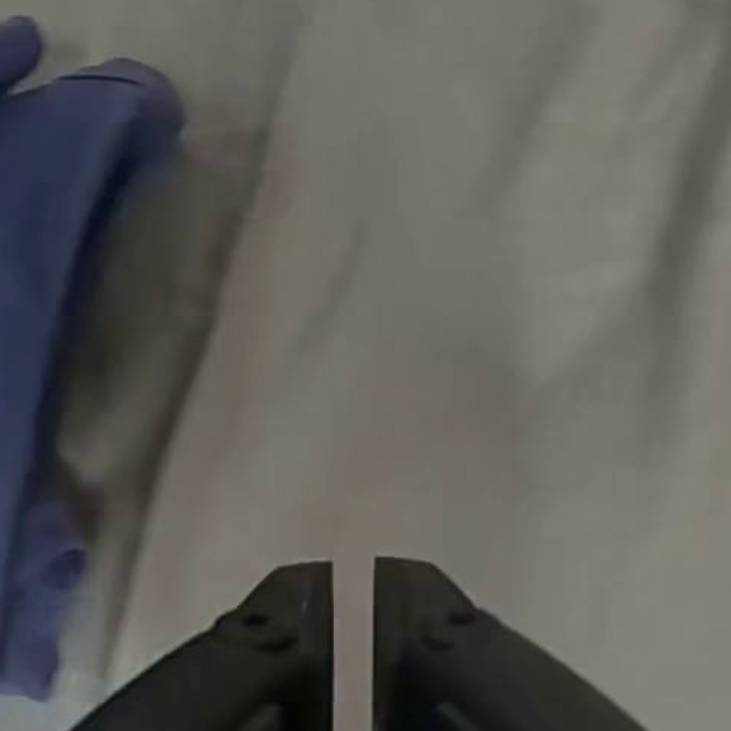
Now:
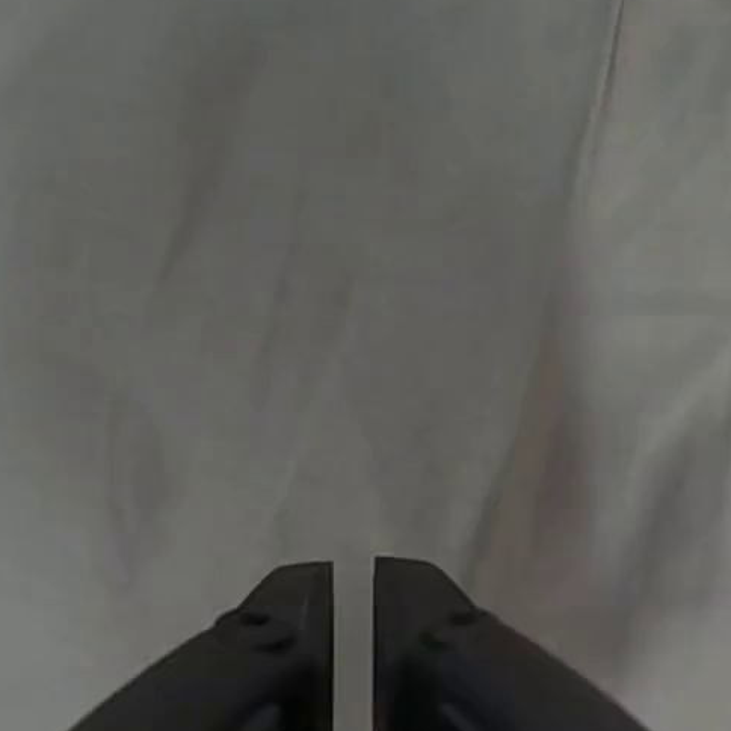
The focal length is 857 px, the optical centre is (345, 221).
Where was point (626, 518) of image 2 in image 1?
[333, 260]
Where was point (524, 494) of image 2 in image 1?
[266, 251]
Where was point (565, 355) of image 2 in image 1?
[294, 160]
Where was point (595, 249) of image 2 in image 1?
[317, 92]
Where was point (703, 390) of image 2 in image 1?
[387, 172]
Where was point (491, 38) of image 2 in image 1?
out of view
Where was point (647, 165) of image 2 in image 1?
[355, 37]
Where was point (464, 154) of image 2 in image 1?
[237, 47]
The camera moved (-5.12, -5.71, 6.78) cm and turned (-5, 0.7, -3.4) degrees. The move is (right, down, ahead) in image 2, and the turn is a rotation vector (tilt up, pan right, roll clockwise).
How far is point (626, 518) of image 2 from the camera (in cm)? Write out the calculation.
Match in image 1: (333, 260)
Lens distortion: too large to triangulate
Estimated depth ≈ 13.0 cm
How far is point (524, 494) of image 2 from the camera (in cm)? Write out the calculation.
Match in image 1: (266, 251)
Lens distortion: too large to triangulate
Estimated depth ≈ 13.6 cm
